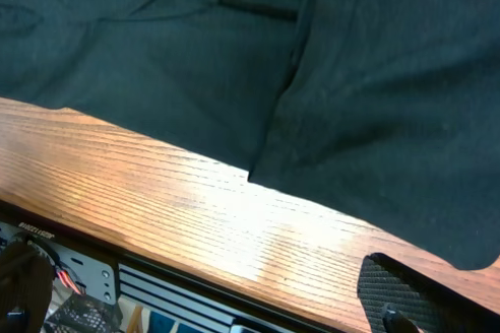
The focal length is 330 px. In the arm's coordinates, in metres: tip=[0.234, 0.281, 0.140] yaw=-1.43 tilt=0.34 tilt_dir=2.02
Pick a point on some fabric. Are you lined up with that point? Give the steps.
Fabric: pixel (335, 77)
Going straight down, the gripper lands at: (278, 95)
Gap right in the picture ≈ 0.033 m
Gap up in the picture ≈ 0.017 m
Picture right, in the arm's axes = (cos(yaw), sin(yaw)) = (cos(-1.43), sin(-1.43)) = (0.140, -0.990)
Picture up, in the arm's axes = (-sin(yaw), cos(yaw)) = (0.990, 0.140)
Move = gap right * picture right + gap up * picture up = 0.033 * (0.140, -0.990) + 0.017 * (0.990, 0.140) = (0.021, -0.030) m
Target = tip + move = (0.234, 0.281) + (0.021, -0.030) = (0.255, 0.251) m
Length of the move = sqrt(0.021^2 + (-0.030)^2) = 0.037 m
Lined up (within 0.02 m)? 0.037 >= 0.02, so no
